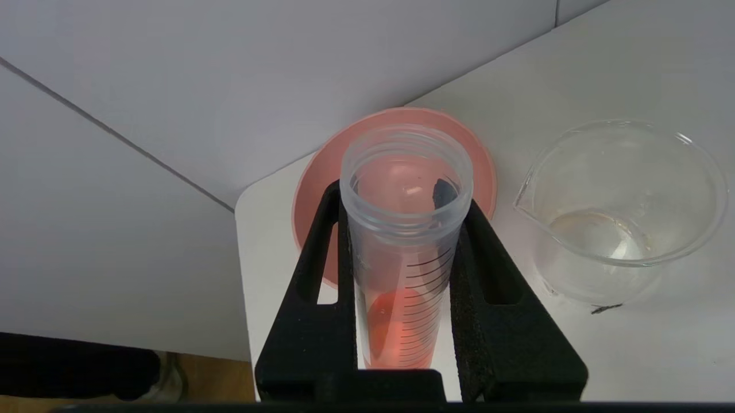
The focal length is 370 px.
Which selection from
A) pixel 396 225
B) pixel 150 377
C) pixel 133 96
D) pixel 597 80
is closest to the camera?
pixel 396 225

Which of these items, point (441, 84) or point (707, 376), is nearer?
point (707, 376)

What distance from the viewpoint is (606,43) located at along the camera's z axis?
1.096 ft

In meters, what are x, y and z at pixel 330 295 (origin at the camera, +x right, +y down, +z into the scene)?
(-0.029, 0.081, 0.328)

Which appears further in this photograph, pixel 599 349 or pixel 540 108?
pixel 540 108

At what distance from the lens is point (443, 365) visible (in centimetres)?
27.6

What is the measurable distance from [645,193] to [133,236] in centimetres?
49.0

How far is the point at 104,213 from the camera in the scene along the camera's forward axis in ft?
1.25

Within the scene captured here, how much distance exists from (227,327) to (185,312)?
13.4 cm

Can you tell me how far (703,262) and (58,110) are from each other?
46.9 centimetres

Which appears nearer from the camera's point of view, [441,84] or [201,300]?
[441,84]

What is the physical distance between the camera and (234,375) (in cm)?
116.9

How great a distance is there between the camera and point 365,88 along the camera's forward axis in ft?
1.18

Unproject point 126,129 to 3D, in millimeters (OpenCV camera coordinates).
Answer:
(-201, -63, 312)

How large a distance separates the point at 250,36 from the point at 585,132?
0.24 metres

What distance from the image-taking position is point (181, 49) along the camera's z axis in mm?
274

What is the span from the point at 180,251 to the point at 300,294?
0.46 metres

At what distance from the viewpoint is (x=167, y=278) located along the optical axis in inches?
20.85

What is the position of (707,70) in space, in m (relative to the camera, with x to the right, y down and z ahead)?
(0.272, -0.105, 0.290)

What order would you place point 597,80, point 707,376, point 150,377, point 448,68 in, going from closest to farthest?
1. point 707,376
2. point 597,80
3. point 448,68
4. point 150,377

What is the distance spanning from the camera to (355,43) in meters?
0.32

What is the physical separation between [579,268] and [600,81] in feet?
0.56

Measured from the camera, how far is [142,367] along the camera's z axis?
3.651 feet
